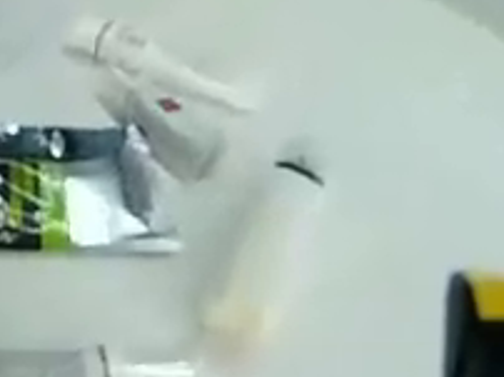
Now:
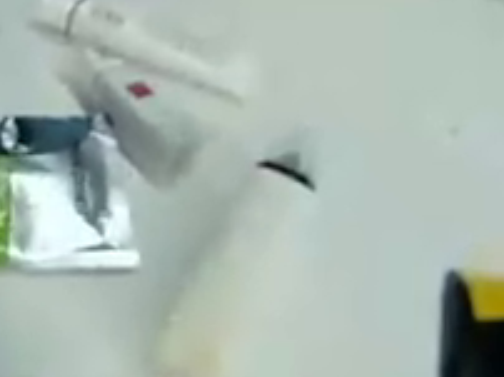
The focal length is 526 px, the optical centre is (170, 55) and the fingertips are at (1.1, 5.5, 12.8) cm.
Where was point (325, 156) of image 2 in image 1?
[331, 159]
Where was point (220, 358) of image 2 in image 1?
[257, 321]
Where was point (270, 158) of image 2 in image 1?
[284, 159]
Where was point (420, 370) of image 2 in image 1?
[427, 366]
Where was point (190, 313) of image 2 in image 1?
[231, 284]
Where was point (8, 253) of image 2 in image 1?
[70, 243]
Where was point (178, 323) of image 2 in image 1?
[221, 293]
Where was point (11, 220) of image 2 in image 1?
[68, 216]
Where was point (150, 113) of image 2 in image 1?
[181, 125]
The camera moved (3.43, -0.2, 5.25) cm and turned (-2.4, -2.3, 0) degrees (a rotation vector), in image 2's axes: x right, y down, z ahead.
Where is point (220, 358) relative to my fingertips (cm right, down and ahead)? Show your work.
In image 1: (257, 321)
Lens distortion: too large to triangulate
Depth ~ 19.8 cm
Right of the camera ~ 2.1 cm
Down from the camera ~ 13.0 cm
Offset = (right, down, depth) - fingertips = (2.1, 13.0, 19.8) - (1.1, 5.5, 12.8) = (1.0, 7.5, 7.0) cm
Between the fingers? no
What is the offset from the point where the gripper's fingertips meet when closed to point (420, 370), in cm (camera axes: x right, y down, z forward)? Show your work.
In image 1: (427, 366)
Lens distortion: too large to triangulate
Depth ~ 21.2 cm
Right of the camera ~ 12.8 cm
Down from the camera ~ 16.3 cm
Offset = (right, down, depth) - fingertips = (12.8, 16.3, 21.2) - (1.1, 5.5, 12.8) = (11.7, 10.8, 8.4) cm
Between the fingers? no
